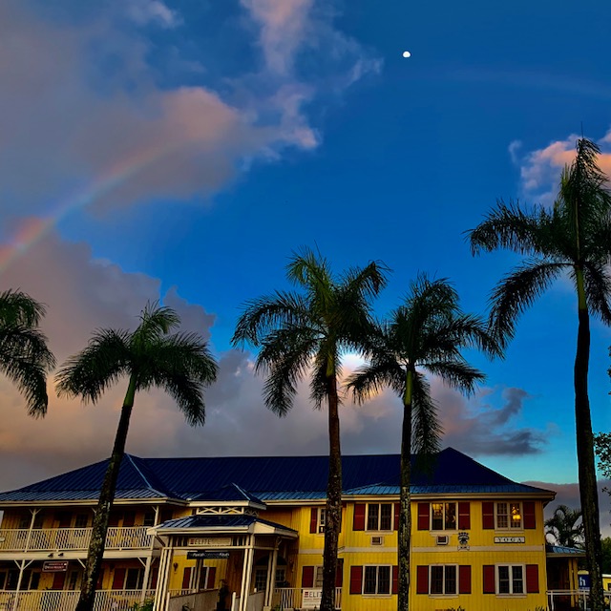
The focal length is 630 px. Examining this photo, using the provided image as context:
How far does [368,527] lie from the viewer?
33719 millimetres

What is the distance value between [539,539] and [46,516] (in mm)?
27318

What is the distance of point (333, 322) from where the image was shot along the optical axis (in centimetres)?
2370

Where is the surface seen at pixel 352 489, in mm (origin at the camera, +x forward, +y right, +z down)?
(36062, 2693, 10473)

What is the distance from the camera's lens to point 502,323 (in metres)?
21.8

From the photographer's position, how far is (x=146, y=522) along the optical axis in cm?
3578

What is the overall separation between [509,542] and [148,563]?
18098 mm

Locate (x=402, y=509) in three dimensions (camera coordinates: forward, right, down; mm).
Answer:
(24031, 3680, 7740)

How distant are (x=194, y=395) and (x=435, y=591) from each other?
1579 cm

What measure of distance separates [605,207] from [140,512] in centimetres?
2873

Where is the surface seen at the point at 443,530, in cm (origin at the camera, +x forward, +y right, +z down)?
(3275, 714, 1164)

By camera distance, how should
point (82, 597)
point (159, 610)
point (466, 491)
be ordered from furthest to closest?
point (466, 491) > point (159, 610) > point (82, 597)

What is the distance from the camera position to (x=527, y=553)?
103 feet

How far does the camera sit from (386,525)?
33656mm

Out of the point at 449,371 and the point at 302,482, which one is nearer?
the point at 449,371

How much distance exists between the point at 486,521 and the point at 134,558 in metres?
18.3

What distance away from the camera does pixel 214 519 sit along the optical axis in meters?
30.2

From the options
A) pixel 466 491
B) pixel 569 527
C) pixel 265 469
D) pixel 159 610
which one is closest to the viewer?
pixel 159 610

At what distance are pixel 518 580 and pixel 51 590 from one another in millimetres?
23782

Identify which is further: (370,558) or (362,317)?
(370,558)

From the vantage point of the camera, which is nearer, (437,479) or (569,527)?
(437,479)

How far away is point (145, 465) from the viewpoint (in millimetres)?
41719

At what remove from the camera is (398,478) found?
35.8 meters
